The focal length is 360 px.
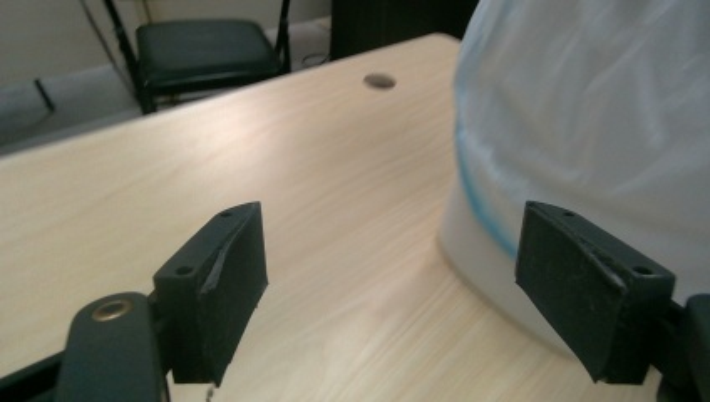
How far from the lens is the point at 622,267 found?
67 millimetres

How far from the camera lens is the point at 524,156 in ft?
0.634

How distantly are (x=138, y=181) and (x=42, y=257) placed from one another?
10.2cm

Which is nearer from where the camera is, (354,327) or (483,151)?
(483,151)

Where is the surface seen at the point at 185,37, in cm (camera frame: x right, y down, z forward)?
(-51.1, -49.1, 108.4)

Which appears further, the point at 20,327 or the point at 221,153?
the point at 221,153

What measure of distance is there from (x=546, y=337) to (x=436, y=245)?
115 mm

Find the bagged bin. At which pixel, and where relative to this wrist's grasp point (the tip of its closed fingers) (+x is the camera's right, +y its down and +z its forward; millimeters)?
(585, 126), offset (94, -41, 49)

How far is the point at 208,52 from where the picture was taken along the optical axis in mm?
1035

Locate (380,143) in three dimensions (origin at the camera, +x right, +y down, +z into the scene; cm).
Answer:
(3.1, -7.1, 44.6)

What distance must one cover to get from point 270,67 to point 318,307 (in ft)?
3.040

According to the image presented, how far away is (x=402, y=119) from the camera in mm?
486

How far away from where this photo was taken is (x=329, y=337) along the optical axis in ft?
0.892

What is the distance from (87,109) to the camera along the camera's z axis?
1.443 metres

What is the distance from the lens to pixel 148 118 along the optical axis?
43.8 cm

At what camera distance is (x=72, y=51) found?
54.34 inches

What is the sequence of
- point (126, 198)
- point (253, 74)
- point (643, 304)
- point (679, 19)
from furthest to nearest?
point (253, 74) > point (126, 198) > point (679, 19) > point (643, 304)

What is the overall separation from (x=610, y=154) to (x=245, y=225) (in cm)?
15.6
